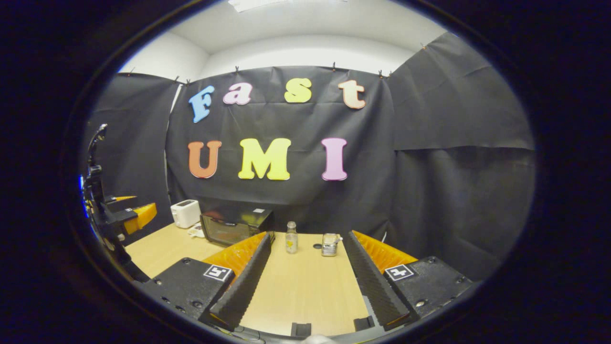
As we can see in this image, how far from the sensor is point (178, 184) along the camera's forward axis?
94.5 centimetres

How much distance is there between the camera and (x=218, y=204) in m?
0.954

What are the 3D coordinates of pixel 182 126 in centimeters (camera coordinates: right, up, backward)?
(-98.6, 44.5, -84.8)

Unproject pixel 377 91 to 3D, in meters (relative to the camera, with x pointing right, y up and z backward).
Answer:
(0.518, 0.693, -0.860)

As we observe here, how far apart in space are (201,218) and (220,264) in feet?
2.503

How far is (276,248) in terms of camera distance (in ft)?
2.385

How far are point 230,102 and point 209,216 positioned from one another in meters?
0.880

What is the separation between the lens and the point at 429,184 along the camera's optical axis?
0.559 m

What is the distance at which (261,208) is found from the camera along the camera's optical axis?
39.07 inches

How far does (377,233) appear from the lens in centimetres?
96.1

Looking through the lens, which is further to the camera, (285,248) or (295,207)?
(295,207)

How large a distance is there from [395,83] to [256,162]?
3.884 ft

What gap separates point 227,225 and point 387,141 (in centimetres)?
110.5

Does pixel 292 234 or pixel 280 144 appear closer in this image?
pixel 292 234

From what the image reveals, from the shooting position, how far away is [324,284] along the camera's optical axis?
444 mm

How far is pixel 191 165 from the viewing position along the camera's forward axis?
926mm

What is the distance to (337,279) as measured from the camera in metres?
0.473

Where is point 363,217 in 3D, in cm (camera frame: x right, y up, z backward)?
(39.1, -32.4, -95.9)

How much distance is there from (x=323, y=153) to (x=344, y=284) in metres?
0.817

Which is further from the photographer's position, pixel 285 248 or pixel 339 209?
pixel 339 209

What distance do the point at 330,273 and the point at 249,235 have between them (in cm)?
41.1
